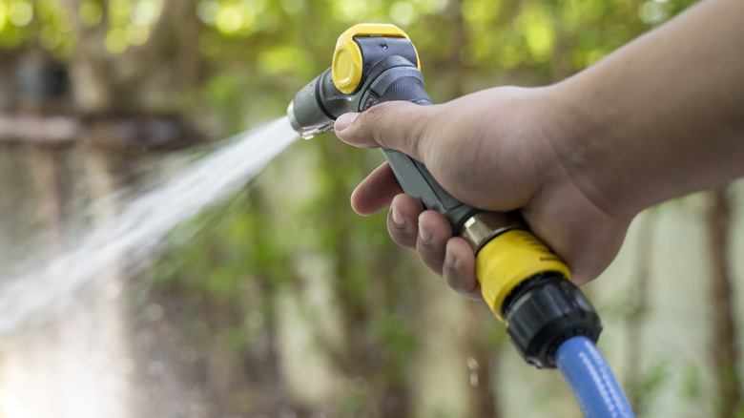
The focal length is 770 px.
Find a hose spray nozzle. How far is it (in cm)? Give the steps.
Pixel: (487, 233)
Edges: (336, 44), (593, 339)
Span in pixels = √((593 - 336)² + (339 - 44)²) = 391 px
True span ≈ 17.9 cm
Depth = focal length · true span / span in pixels = 770 · 17.9 / 391 = 35.3 cm
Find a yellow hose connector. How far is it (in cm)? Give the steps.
Pixel: (512, 265)
Edges: (481, 283), (546, 246)
Span in pixels = √((546 - 481)² + (283 - 246)²) = 75 px
True span ≈ 3.2 cm
Depth = focal length · true span / span in pixels = 770 · 3.2 / 75 = 32.9 cm
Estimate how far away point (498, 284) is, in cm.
32.8
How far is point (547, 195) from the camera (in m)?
0.355
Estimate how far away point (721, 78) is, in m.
0.288
